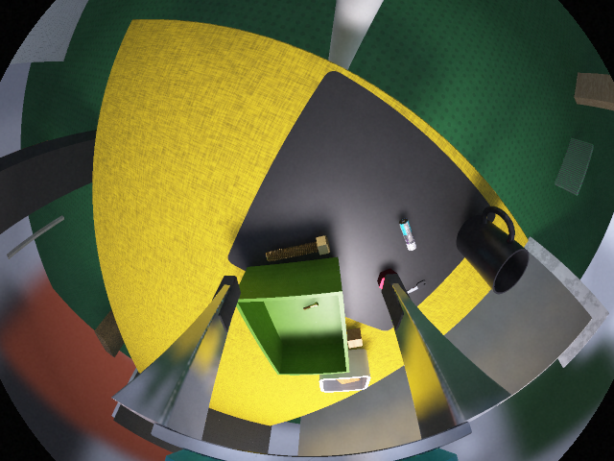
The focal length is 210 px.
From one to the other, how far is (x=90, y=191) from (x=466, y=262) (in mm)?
2257

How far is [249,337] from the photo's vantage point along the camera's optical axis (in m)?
0.437

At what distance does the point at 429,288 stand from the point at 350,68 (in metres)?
0.937

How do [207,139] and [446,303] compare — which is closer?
[207,139]

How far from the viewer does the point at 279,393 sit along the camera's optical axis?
1.977 ft

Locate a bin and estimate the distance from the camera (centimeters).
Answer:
(292,325), 39.8 centimeters

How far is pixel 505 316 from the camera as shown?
40.9 centimetres

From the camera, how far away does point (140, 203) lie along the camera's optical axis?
298 mm

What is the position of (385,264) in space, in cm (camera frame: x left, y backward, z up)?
(-12.7, -32.5, -5.5)

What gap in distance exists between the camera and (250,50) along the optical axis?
0.640 feet

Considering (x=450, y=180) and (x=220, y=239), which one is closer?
(x=450, y=180)

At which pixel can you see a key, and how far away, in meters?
(418, 286), 0.340 meters

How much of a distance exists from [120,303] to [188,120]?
602 mm

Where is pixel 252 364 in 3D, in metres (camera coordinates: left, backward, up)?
(0.153, -0.502, -0.377)

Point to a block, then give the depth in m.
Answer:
[354, 337], 0.380 m

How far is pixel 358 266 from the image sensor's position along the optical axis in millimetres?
329

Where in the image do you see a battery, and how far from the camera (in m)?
(408, 234), 0.283 m

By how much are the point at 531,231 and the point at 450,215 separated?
1.761 meters

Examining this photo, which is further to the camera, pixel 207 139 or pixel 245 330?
pixel 245 330

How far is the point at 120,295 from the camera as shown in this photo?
43.3 centimetres

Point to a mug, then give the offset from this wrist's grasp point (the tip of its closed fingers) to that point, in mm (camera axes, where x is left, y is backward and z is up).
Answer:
(493, 250), offset (-251, -81, 8)

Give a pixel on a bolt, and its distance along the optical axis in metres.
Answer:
(300,250), 0.299 metres

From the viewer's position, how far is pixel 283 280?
11.53 inches
